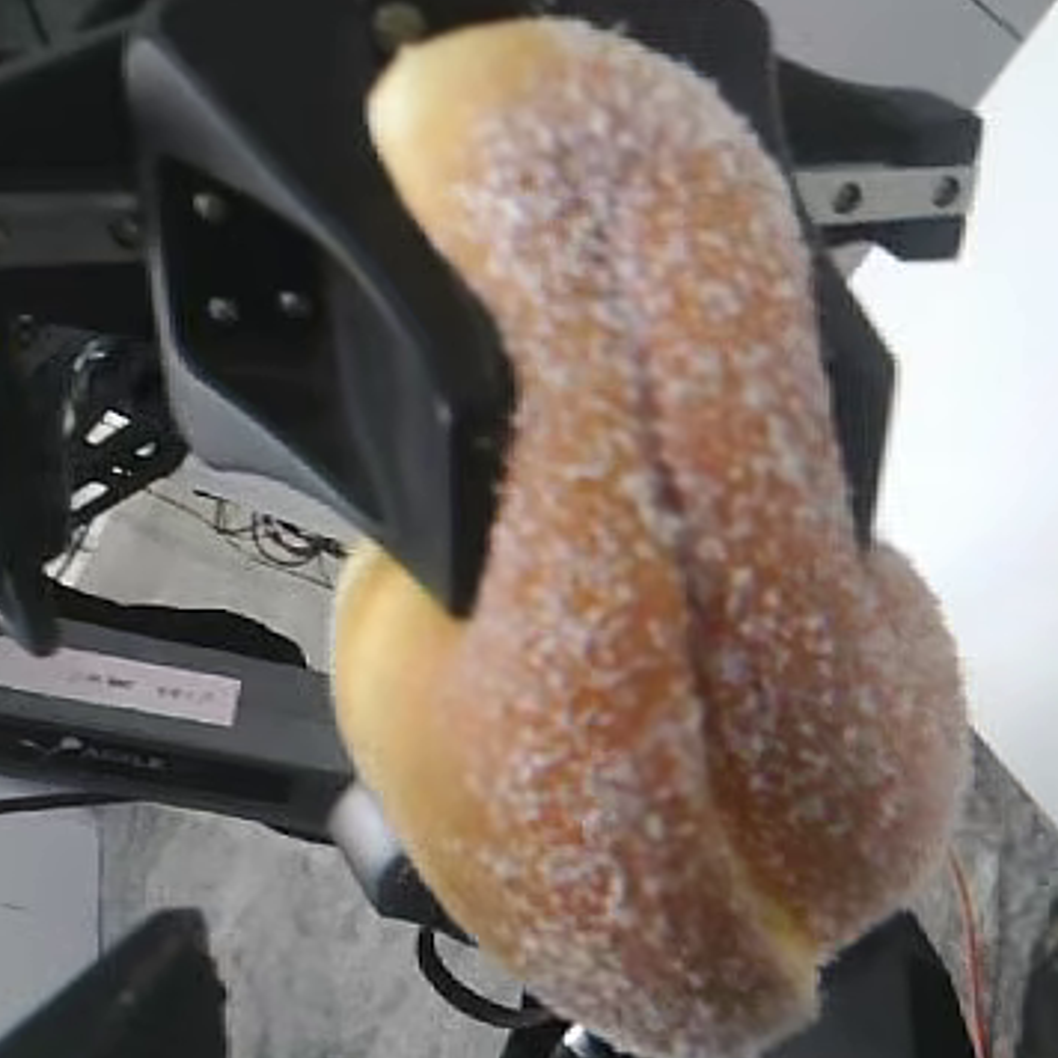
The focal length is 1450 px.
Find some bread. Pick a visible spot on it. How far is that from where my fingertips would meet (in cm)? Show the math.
Where the fingertips would meet: at (613, 945), depth ≈ 12.1 cm
Bread: at (670, 771), depth ≈ 10.1 cm
Ahead = object depth - fingertip depth = 10.1 - 12.1 = -2.0 cm
Right of the fingertips ≈ 0.4 cm
Down from the fingertips ≈ -1.6 cm
Total distance = sqrt(ahead^2 + right^2 + down^2) = sqrt((-2.0)^2 + 0.4^2 + (-1.6)^2) = 2.6 cm
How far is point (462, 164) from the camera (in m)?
0.110
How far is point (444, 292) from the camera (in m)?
0.109
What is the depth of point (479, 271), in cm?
10.8
